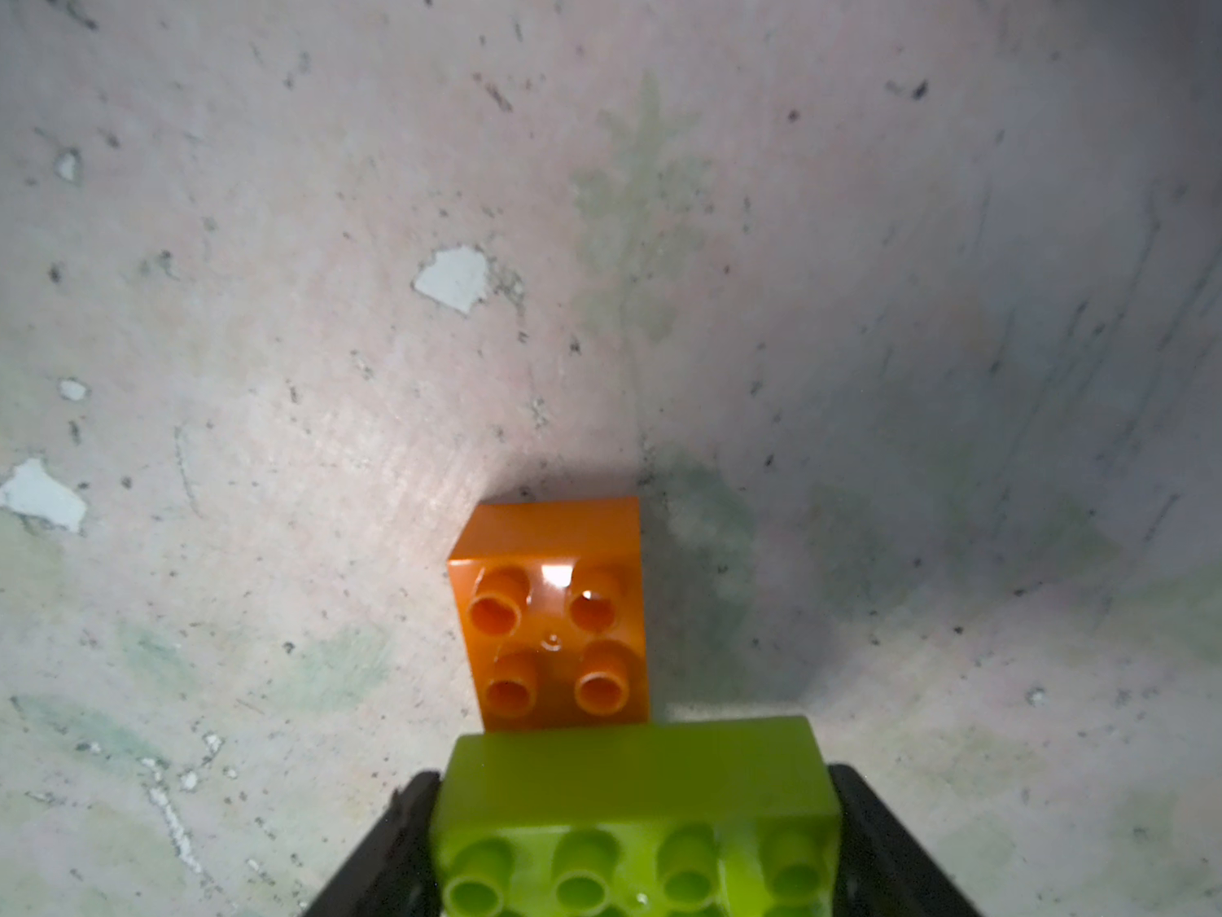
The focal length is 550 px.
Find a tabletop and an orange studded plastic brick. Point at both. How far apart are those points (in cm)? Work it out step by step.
Tabletop: pixel (170, 353), depth ≈ 9.9 cm
Orange studded plastic brick: pixel (550, 625), depth ≈ 8.6 cm
Offset across the image ≈ 8.2 cm
Depth offset = 9.9 − 8.6 = 1.3 cm
Distance = √(offset across the image² + depth offset²) = √(8.2² + 1.3²) = 8.3 cm
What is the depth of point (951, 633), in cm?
11.8
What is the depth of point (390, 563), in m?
0.115
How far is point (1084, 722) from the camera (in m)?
0.127
